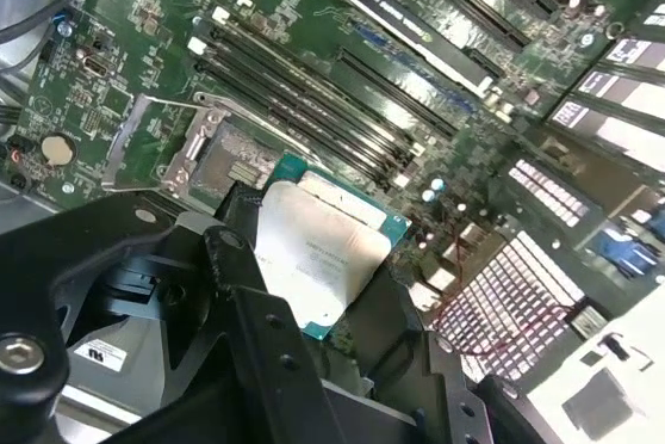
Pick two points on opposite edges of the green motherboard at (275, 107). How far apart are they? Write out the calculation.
True size ~ 33.9 cm
Opposite edges: (25, 107), (554, 107)
Size in the image = 554 - 25 = 529 px
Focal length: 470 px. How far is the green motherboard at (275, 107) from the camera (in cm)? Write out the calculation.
Depth = focal length * true size / size in the image = 470 * 33.9 / 529 = 30.1 cm
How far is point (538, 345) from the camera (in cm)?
24.3
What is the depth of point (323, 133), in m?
0.307
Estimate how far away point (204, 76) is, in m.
0.293
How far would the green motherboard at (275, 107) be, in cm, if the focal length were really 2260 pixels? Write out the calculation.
Depth = focal length * true size / size in the image = 2260 * 33.9 / 529 = 144.8 cm
